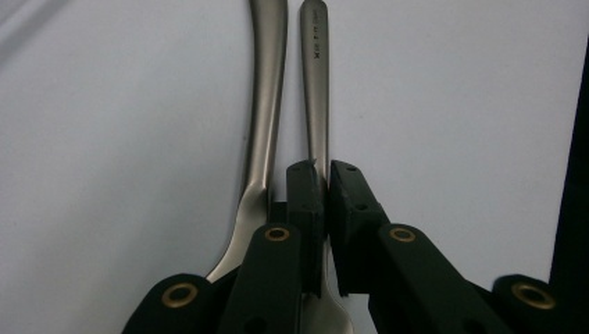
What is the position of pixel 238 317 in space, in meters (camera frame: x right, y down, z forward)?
(-0.009, 0.024, 0.048)

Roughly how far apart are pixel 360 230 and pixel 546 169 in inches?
4.18

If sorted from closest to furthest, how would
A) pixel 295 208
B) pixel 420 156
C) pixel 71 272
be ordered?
pixel 295 208 → pixel 71 272 → pixel 420 156

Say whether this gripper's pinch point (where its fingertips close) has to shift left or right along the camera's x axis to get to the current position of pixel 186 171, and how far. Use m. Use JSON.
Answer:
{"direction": "left", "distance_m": 0.051}

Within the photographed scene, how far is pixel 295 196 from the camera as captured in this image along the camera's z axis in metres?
0.08

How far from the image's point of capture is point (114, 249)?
105mm

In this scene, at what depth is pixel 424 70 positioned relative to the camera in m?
0.14

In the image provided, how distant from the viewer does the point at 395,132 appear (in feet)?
0.42

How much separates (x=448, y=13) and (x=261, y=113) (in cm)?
11.3

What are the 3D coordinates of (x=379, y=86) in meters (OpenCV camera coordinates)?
(0.038, -0.036, 0.136)

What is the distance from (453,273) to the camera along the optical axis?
0.191 ft

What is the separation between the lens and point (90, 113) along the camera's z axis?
12.1cm

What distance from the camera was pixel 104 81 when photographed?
0.415ft

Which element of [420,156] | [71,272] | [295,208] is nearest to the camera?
[295,208]

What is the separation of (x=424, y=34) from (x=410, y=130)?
55 millimetres

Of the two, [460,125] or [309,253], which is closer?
[309,253]

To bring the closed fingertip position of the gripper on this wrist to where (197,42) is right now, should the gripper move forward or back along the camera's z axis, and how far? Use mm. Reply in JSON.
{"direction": "forward", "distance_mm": 23}

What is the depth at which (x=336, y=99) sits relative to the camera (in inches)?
5.18

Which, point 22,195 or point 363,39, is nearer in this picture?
point 22,195

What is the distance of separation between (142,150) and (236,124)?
0.125ft

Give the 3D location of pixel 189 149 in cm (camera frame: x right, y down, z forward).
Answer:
(-4.1, -0.7, 11.9)

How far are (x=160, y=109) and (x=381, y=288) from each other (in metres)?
0.11

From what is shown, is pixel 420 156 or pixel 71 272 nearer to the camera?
pixel 71 272

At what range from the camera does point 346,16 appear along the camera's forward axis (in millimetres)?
148

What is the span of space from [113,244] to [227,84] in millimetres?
76

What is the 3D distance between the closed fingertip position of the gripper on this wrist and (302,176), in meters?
0.02

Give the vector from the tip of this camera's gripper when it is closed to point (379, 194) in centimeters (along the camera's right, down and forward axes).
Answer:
(2.4, 0.3, 0.5)
